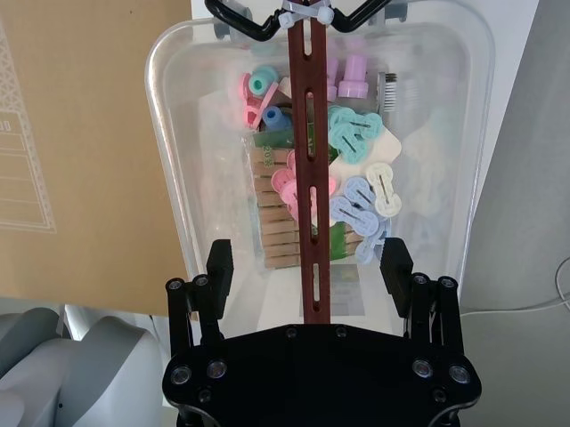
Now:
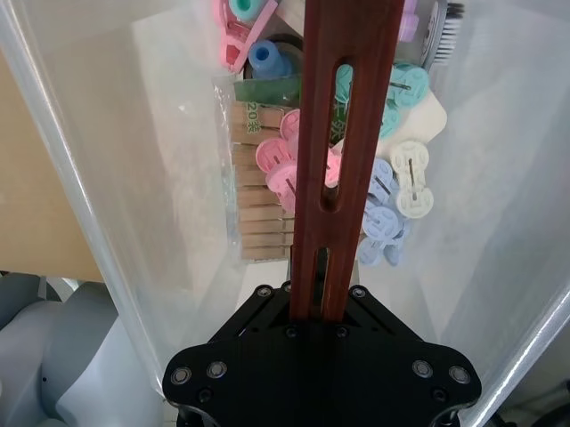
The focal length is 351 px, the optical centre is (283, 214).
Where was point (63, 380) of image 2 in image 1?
[78, 407]
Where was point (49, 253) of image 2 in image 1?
[82, 282]
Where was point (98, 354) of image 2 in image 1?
[113, 382]
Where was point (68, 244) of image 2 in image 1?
[101, 272]
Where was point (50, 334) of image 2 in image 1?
[69, 363]
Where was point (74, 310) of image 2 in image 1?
[94, 340]
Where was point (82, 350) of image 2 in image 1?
[99, 377]
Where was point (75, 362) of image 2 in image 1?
[91, 389]
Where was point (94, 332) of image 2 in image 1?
[112, 360]
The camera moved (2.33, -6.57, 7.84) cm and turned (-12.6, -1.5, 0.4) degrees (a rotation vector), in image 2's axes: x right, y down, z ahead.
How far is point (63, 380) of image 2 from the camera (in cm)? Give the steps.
In image 1: (78, 407)
Lens distortion: small
Corrected for the turn = (78, 407) rotated by (12.6, 1.5, -0.4) degrees = (108, 315)
Shift in y = 315 - 380 = -65 px
Pixels from centre = 315 - 214 = 101 px
Depth = (focal length · move down - pixels from centre · move ahead) / shift = (351 · (-6.57) - 101 · 7.84) / (-65) = (-2306.07 - 791.84) / (-65) = -3097.91 / (-65) = 47.7 cm
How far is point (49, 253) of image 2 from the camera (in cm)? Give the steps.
In image 1: (82, 282)
Lens distortion: small
Corrected for the turn = (82, 282) rotated by (12.6, 1.5, -0.4) degrees = (98, 205)
Shift in x = 98 - 49 = 49 px
Pixels from centre = 98 - 283 = -185 px
Depth = (focal length · move right - pixels from centre · move ahead) / shift = (351 · 2.33 - (-185) · 7.84) / 49 = (817.83 - (-1450.4)) / 49 = 2268.23 / 49 = 46.3 cm
